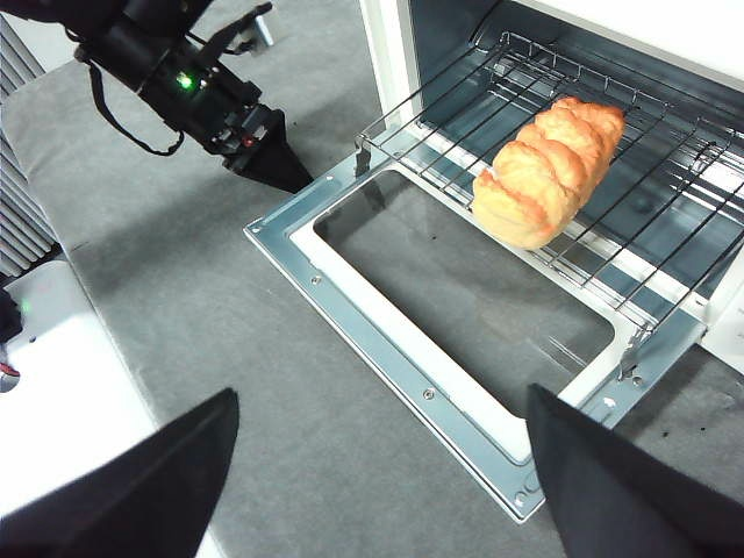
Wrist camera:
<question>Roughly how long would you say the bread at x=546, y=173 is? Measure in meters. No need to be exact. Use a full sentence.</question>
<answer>The object referred to as the bread at x=546, y=173 is roughly 0.10 m long.</answer>
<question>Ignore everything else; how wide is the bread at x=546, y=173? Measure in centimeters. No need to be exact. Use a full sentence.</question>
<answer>The estimated width of the bread at x=546, y=173 is 6 cm.</answer>
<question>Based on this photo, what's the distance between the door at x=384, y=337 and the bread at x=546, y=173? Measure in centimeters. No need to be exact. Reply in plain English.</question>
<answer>Straight-line distance, the door at x=384, y=337 to the bread at x=546, y=173: 16 cm.</answer>
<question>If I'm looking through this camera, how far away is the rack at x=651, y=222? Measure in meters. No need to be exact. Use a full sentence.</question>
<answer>Seen from the camera, the rack at x=651, y=222 lies at a depth of 0.39 m.</answer>
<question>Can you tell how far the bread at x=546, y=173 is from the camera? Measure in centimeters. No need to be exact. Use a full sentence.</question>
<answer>The bread at x=546, y=173 appears at a camera distance of 30 cm.</answer>
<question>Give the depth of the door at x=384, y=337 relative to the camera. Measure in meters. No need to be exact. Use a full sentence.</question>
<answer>From the lens, the door at x=384, y=337 is about 0.37 m away.</answer>
